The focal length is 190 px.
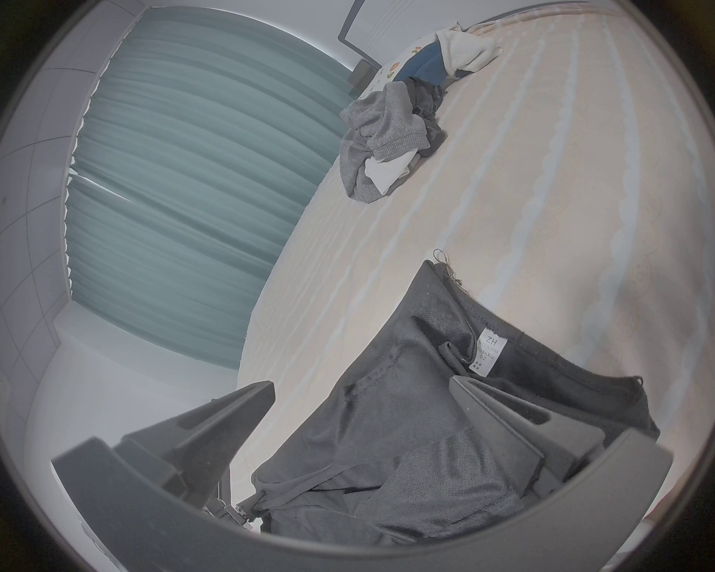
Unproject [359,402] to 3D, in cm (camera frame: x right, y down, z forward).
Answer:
(0.2, 11.7, 17.8)

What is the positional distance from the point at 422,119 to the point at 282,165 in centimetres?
134.8

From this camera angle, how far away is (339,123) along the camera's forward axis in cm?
116.4

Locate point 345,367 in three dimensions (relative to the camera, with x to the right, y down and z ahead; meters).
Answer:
(-0.015, 0.105, 0.239)

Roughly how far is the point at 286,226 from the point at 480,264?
1.576m

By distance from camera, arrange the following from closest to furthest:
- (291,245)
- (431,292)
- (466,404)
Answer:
1. (466,404)
2. (431,292)
3. (291,245)

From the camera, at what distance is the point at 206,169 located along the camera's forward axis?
105.0 cm

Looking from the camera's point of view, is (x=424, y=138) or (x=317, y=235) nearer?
(x=424, y=138)

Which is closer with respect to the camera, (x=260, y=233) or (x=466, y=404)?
(x=466, y=404)

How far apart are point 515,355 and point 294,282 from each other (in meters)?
0.615

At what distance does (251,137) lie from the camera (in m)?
1.043

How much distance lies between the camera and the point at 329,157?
1.290 m

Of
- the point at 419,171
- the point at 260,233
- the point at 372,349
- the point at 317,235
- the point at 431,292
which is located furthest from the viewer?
the point at 260,233

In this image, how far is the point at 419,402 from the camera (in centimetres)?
12.7

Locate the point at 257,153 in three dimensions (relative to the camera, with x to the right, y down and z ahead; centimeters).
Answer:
(-71.8, -95.7, 112.5)

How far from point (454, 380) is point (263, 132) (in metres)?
1.655

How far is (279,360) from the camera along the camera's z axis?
460 mm

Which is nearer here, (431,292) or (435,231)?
(431,292)

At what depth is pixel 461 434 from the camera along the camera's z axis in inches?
3.77

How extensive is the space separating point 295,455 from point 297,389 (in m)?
0.119

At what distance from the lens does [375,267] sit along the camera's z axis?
0.891 ft

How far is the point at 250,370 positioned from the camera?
0.741 m

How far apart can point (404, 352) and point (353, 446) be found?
10.9 centimetres
